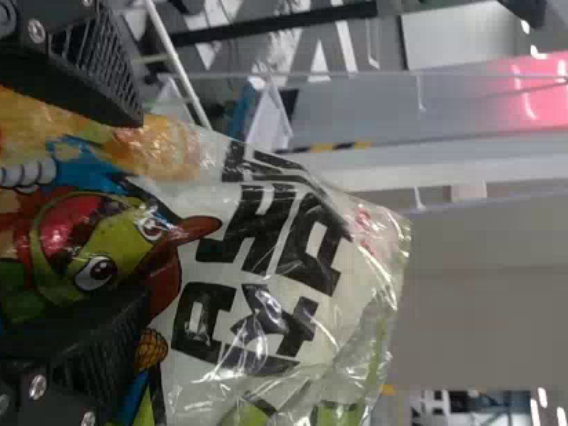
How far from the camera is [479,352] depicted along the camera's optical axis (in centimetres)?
186.5

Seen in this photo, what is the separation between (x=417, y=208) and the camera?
1673mm

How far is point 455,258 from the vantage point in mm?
1643

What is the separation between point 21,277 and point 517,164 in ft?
0.616

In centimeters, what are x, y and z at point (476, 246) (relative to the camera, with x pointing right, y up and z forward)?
(59.5, -10.3, 163.6)

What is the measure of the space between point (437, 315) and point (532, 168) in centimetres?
164.0

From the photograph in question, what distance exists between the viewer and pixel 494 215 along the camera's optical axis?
1660mm

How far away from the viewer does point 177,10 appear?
242.3cm

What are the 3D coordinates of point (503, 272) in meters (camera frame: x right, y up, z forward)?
(0.658, -0.179, 1.572)

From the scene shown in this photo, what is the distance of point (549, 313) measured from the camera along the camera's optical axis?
1657 mm

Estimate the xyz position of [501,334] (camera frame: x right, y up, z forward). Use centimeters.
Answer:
(73.2, -41.2, 177.4)

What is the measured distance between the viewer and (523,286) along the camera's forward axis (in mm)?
1599

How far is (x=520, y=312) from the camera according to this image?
1679 mm

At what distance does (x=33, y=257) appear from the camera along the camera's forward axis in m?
0.144
